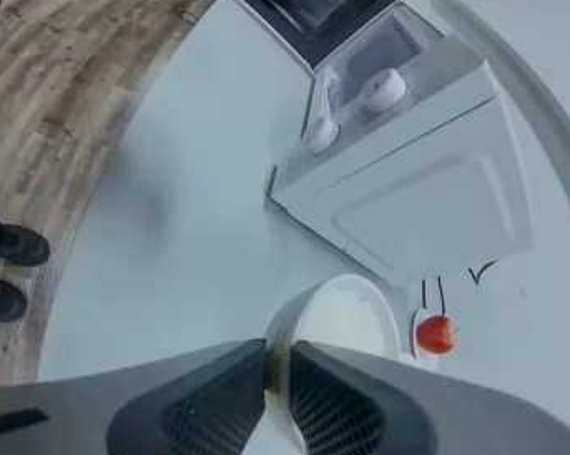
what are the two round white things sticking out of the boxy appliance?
control knobs
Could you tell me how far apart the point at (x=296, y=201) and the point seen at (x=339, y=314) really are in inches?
The point at (x=296, y=201) and the point seen at (x=339, y=314) sit about 6.3 inches from each other.
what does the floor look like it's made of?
it looks like wood planks.
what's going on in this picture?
a gripper is holding a round white container over a white surface, with a white appliance with knobs and something red nearby.
